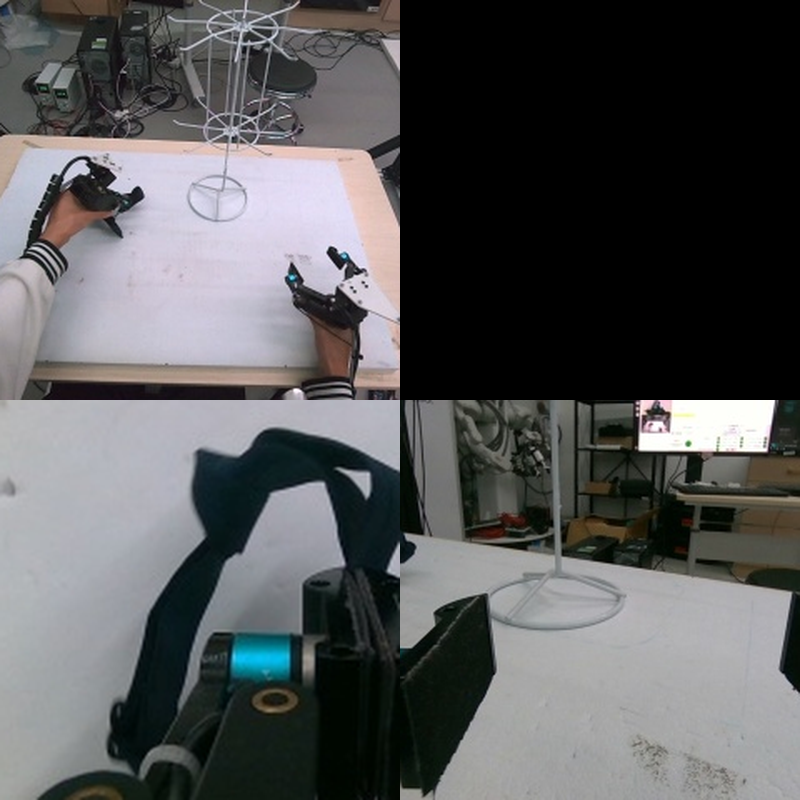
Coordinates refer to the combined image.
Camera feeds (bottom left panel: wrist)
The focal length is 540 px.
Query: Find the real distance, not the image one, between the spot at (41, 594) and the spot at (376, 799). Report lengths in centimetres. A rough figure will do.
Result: 11 cm
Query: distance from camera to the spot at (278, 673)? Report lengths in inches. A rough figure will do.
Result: 3 in
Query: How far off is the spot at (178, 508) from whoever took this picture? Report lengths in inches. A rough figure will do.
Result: 7 in
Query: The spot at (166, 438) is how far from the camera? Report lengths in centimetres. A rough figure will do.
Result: 18 cm
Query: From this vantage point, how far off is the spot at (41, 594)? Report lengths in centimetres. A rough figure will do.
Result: 16 cm
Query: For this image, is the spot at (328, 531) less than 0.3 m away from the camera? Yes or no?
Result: Yes
